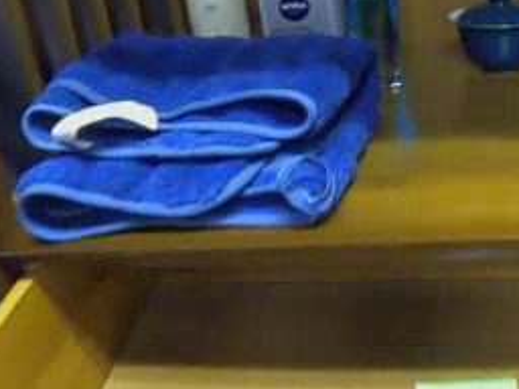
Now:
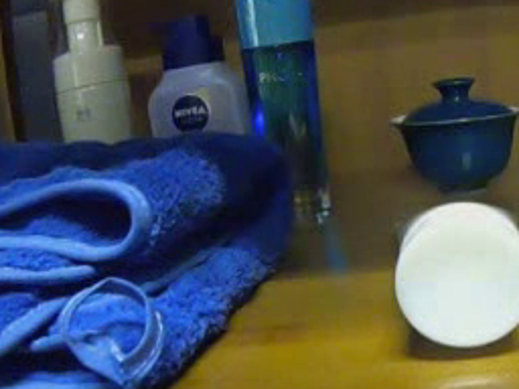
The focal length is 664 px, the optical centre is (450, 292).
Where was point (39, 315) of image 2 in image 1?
[248, 173]
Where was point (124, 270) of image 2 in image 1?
[299, 144]
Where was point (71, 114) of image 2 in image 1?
[200, 8]
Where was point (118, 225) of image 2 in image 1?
[296, 118]
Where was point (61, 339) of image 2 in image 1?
[269, 188]
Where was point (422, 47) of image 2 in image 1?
out of view
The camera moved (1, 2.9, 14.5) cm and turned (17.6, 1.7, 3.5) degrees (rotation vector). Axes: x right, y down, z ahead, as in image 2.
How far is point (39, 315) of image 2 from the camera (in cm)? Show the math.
Match in image 1: (248, 173)
Lens distortion: too large to triangulate
Depth ≈ 15.9 cm
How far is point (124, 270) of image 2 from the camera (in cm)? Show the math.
Match in image 1: (299, 144)
Lens distortion: too large to triangulate
Depth ≈ 18.0 cm
